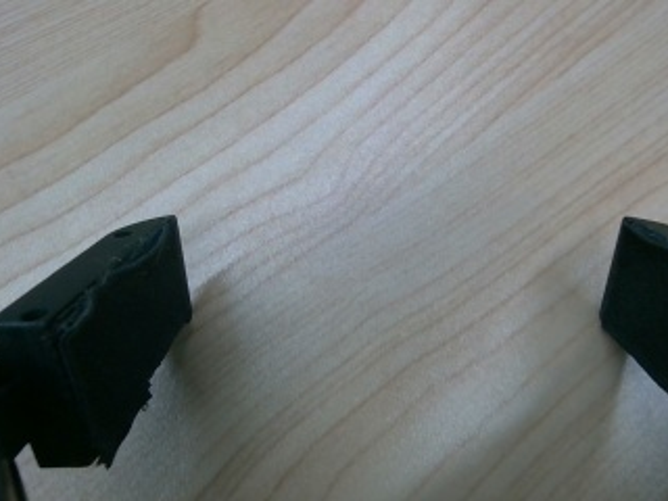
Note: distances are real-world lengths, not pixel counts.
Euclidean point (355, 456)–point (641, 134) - 10.7cm
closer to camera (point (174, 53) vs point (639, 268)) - point (639, 268)
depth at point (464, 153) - 11.3cm
